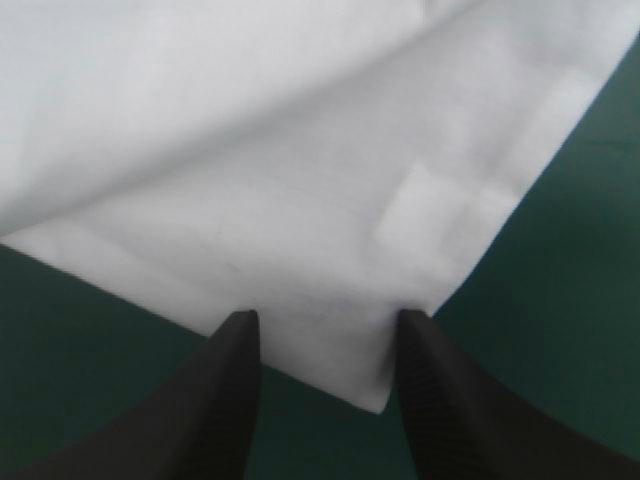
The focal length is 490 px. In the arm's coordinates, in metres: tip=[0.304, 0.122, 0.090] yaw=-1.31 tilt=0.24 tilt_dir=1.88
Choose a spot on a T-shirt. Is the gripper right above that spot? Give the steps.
T-shirt: pixel (251, 150)
Where the gripper would land: (335, 318)
Error right in the picture ≈ -0.024 m
Error up in the picture ≈ 0.044 m
Picture right, in the arm's axes = (cos(yaw), sin(yaw)) = (cos(-1.31), sin(-1.31)) = (0.258, -0.966)
Picture up, in the arm's axes = (-sin(yaw), cos(yaw)) = (0.966, 0.258)
Move = error right × picture right + error up × picture up = -0.024 × (0.258, -0.966) + 0.044 × (0.966, 0.258) = (0.036, 0.035) m
New position = tip + move = (0.304, 0.122) + (0.036, 0.035) = (0.340, 0.157) m
Length of the move = √(0.036² + 0.035²) = 0.050 m
Lined up (within 0.02 m)? 0.050 ≥ 0.02, so no
